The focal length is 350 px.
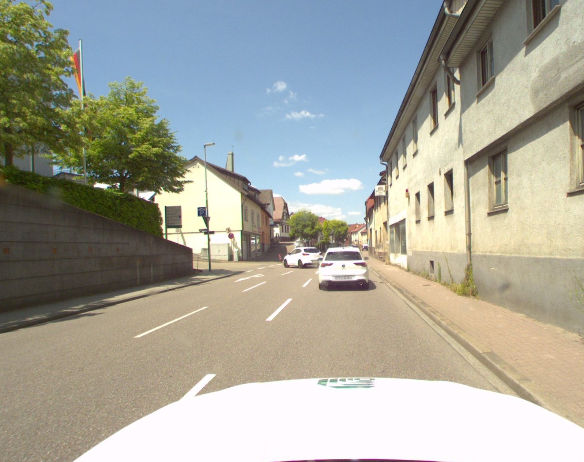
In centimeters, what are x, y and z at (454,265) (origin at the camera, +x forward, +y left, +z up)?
(966, -470, -98)

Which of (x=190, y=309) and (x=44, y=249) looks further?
(x=44, y=249)

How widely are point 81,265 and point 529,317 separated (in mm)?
13496

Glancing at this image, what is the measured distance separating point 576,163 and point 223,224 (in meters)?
34.9

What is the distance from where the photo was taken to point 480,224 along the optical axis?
7.67m

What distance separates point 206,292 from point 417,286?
23.6 ft

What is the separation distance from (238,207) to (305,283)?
24594 mm

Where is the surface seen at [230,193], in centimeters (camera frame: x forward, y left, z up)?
(3779, 602, 373)

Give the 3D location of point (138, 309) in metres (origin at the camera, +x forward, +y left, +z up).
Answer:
(9.93, 3.94, -2.04)

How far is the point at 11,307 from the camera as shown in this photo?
10595 mm

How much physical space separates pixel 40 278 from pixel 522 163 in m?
13.0

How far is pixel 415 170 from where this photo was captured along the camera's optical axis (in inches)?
575

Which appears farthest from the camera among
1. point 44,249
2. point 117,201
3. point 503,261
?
point 117,201

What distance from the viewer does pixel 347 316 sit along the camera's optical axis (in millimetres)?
7248

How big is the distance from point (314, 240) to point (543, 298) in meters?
64.5

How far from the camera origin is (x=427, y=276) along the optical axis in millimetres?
12497

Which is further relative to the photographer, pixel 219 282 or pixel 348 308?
pixel 219 282

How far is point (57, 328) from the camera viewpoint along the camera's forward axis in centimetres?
794

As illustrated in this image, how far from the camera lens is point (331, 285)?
11.5m

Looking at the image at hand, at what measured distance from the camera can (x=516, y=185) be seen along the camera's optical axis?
604 centimetres

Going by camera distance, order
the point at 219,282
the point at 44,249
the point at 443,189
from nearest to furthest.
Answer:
1. the point at 443,189
2. the point at 44,249
3. the point at 219,282

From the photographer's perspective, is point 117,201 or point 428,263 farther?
point 117,201

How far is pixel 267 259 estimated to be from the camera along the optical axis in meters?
44.1
